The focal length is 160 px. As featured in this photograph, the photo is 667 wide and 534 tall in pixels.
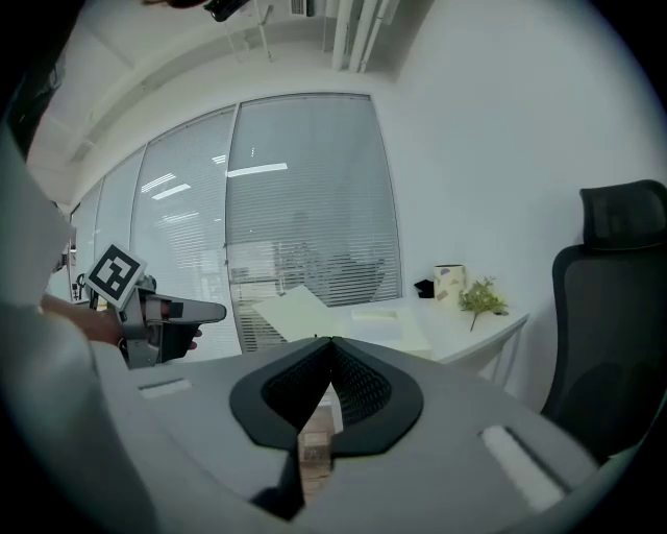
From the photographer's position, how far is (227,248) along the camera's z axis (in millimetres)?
857

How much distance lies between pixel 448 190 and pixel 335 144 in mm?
790

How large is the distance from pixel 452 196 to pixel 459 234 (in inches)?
8.66

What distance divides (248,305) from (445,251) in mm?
1258

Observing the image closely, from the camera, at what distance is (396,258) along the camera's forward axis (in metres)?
0.954

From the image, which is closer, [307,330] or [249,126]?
[307,330]

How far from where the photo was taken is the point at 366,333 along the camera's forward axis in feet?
1.675

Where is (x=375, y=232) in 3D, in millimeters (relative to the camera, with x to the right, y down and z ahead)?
(261, -184, 947)

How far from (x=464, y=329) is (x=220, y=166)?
1.568 metres

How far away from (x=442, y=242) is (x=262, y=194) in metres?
1.174

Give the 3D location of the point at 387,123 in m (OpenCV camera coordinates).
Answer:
(0.416, -1.075, 0.955)

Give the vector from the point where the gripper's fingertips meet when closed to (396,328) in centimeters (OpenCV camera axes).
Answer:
(23.0, 18.3, 40.5)

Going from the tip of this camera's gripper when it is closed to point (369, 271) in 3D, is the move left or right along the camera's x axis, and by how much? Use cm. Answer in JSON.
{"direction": "right", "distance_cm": 22.4}

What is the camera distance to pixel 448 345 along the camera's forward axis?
0.361 meters

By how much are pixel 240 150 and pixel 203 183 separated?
1.112 ft

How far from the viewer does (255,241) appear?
2.883 feet

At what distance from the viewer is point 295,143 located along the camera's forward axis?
910 millimetres

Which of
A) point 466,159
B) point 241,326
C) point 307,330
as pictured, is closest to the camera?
point 307,330

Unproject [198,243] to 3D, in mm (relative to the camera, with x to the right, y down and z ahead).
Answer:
(-868, -116, 824)

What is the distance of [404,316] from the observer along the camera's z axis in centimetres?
50.4

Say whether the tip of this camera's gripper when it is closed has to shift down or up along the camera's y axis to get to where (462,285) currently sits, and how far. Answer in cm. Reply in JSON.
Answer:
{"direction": "down", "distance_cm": 7.1}

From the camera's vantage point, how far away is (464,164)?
60.5cm

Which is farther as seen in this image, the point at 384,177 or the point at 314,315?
the point at 384,177

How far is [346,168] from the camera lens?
93.7 cm

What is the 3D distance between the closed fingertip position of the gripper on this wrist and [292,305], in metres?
0.490

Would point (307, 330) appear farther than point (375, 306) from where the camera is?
No

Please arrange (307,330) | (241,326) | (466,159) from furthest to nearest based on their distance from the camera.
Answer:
(241,326)
(466,159)
(307,330)
